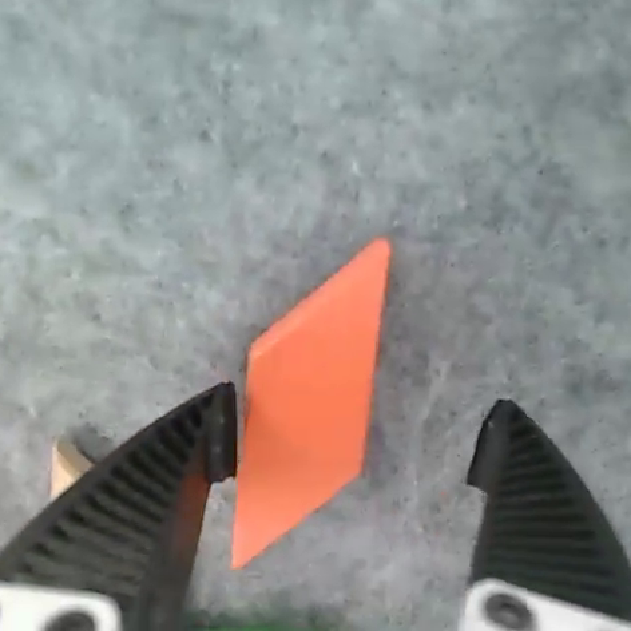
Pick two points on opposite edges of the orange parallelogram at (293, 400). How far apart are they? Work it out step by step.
True size ≈ 2.5 cm
Opposite edges: (245, 394), (371, 411)
Size in pixels = sqrt((371 - 245)^2 + (411 - 394)^2) = 127 px
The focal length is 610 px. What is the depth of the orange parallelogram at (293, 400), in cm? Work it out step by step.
Depth = focal length * true size / size in pixels = 610 * 2.5 / 127 = 12.0 cm
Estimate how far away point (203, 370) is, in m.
0.123
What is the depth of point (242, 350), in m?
0.124
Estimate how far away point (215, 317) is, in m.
0.122
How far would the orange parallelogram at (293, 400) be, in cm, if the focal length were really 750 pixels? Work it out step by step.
Depth = focal length * true size / size in pixels = 750 * 2.5 / 127 = 14.8 cm
